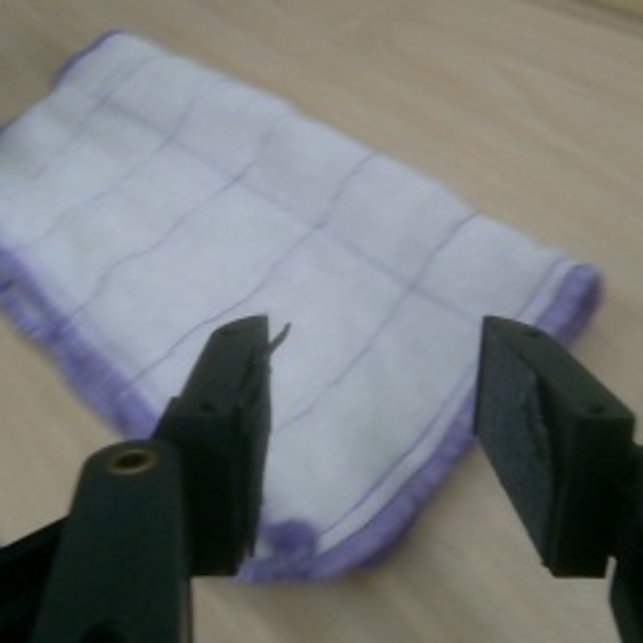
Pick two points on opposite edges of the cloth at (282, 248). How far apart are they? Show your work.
Physical span: about 13.3 cm
Edge pixels: (101, 411), (384, 157)
Span in the image = sqrt((384 - 101)^2 + (411 - 157)^2) = 380 px
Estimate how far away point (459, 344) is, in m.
0.171
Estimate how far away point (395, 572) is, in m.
0.143
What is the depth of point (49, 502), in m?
0.169
